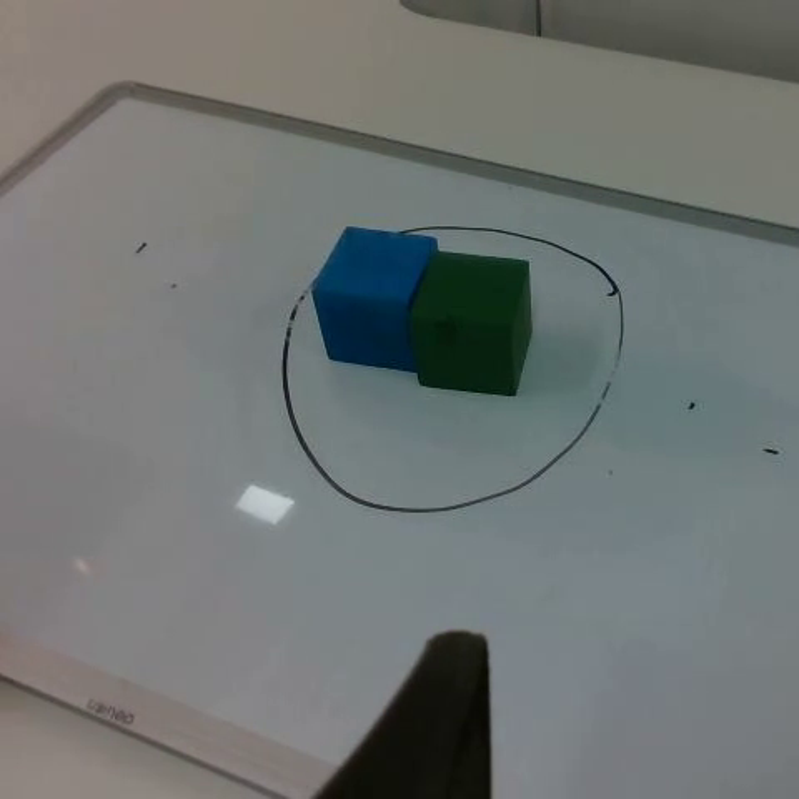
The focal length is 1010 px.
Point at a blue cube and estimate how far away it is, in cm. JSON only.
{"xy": [363, 290], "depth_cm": 48.5}
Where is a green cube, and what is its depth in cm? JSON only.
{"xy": [471, 312], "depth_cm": 47.2}
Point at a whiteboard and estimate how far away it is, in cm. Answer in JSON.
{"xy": [693, 595], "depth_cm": 42.9}
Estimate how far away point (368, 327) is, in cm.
49.9
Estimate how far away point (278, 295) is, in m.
0.565
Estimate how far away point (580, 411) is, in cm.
50.0
